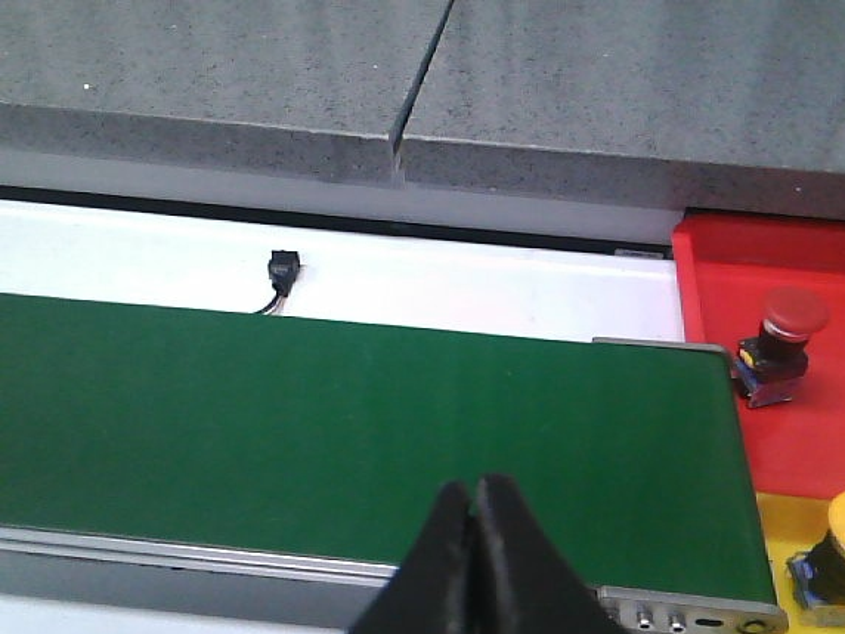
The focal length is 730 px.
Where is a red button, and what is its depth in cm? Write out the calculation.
Location: (795, 311)
Opposite edges: (764, 311), (828, 311)
Span in pixels = 828 - 764 = 64 px
Physical span: about 3.7 cm
Depth = focal length * physical span / span in pixels = 730 * 3.7 / 64 = 42.2 cm
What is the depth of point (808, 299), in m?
0.439
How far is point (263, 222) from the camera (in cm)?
62.1
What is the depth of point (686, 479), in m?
0.358
